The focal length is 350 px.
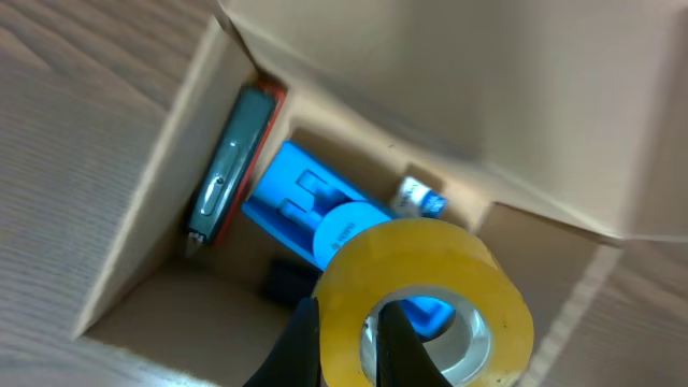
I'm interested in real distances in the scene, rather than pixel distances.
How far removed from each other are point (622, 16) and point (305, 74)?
14.9 cm

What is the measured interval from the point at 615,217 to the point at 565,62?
7.1cm

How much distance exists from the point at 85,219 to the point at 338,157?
6.52 inches

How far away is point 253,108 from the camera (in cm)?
18.0

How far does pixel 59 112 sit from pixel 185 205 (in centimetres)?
10.4

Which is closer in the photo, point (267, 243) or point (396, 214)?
point (396, 214)

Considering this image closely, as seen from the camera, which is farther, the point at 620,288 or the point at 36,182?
the point at 620,288

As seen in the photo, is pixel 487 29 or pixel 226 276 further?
pixel 226 276

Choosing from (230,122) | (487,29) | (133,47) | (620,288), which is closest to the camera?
(487,29)

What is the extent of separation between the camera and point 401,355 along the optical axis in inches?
2.52

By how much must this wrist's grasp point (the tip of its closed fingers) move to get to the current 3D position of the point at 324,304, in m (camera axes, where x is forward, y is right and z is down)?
(-0.008, -0.005, -0.006)

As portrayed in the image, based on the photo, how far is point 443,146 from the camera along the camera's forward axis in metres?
0.145

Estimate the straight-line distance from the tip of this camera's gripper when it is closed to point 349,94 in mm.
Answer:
90

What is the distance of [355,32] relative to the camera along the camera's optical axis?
12.9 centimetres

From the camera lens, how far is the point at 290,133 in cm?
22.4

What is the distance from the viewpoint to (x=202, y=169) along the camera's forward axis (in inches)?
7.21

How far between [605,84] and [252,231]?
0.208 m

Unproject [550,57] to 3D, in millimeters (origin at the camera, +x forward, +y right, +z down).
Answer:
(150, 89, -59)

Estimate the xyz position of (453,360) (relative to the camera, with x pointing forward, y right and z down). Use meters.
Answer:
(0.100, 0.031, 0.048)

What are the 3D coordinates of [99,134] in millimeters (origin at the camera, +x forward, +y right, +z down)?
(212, -151, -36)

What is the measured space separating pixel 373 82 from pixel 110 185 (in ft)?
0.604

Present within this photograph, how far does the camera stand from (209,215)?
19.2cm

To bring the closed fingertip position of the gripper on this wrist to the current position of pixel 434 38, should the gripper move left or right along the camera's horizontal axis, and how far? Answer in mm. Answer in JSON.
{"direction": "right", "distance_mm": 36}

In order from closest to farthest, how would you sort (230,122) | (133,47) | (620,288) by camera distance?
(230,122)
(133,47)
(620,288)

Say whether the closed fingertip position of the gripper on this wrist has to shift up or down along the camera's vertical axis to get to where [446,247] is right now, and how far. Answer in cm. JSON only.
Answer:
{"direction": "up", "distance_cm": 2.0}

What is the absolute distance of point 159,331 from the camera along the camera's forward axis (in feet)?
0.498

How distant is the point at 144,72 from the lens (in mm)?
209
